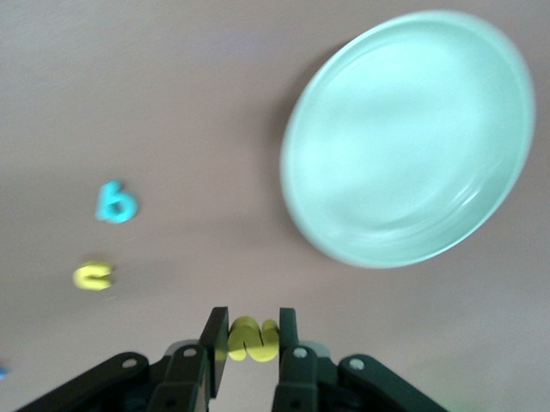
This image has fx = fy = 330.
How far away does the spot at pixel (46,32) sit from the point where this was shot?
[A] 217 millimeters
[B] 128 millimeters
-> [A]
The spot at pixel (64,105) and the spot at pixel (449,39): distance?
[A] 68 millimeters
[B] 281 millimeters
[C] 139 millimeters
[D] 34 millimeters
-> [B]
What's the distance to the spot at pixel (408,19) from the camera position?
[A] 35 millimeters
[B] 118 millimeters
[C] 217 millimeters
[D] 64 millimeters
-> [C]
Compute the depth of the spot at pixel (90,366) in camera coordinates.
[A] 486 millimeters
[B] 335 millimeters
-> [B]
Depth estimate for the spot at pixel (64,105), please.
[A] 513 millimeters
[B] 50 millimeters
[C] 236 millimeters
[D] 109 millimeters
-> [C]
